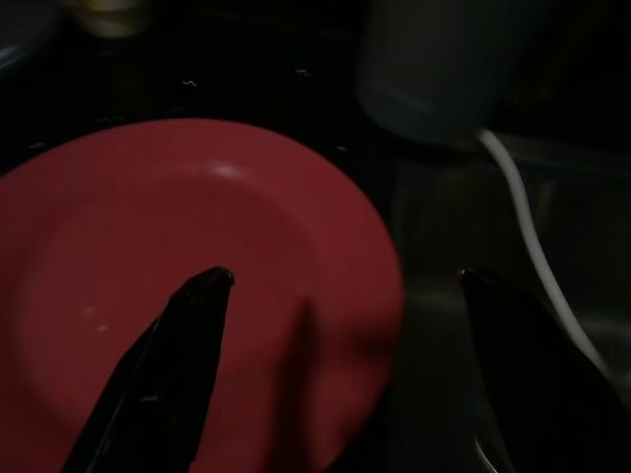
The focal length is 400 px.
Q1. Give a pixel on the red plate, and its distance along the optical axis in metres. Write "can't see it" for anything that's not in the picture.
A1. 138,256, 0.214 metres

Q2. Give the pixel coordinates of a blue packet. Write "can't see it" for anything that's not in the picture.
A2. can't see it

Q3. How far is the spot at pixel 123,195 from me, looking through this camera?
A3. 0.229 metres.

